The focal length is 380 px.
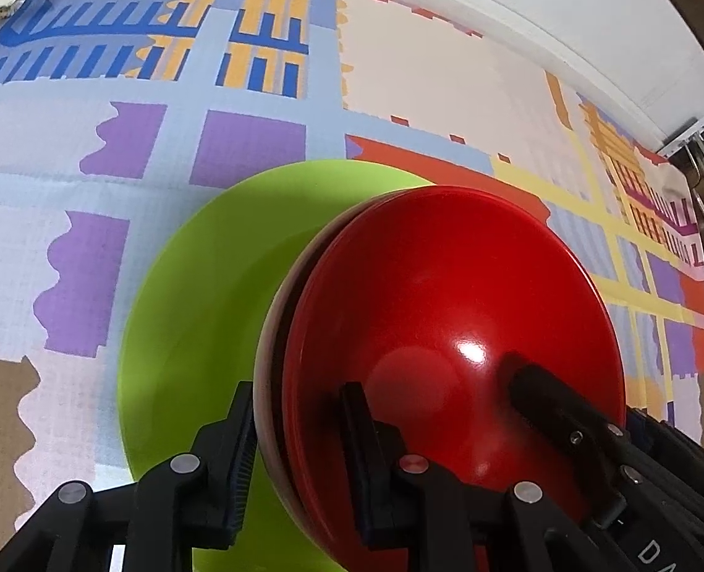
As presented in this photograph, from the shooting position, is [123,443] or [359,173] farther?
[359,173]

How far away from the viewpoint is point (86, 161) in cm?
16.3

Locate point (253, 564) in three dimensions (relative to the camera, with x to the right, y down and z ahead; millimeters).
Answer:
(-33, 105, 111)

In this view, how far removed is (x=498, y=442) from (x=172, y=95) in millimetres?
260

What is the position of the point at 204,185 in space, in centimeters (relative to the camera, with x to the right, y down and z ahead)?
(-7.6, -5.3, 18.4)

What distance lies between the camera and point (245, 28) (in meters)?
0.25

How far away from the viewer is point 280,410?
0.08 metres

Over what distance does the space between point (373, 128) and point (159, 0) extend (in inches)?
9.02

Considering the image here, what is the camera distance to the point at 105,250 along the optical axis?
152 mm

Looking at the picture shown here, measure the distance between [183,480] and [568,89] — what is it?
0.58 metres

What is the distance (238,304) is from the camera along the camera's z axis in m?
0.15

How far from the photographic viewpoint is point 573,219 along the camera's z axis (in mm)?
306

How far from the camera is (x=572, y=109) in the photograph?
0.41 metres

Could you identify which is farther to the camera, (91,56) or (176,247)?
(91,56)

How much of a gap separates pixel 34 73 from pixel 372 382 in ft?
0.99

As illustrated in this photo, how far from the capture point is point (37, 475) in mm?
105

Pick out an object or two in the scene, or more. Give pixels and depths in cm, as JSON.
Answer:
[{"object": "green plate", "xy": [206, 298], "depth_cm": 14.3}, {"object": "stacked red bowls", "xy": [453, 346], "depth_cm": 14.9}]

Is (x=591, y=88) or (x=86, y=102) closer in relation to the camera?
(x=86, y=102)
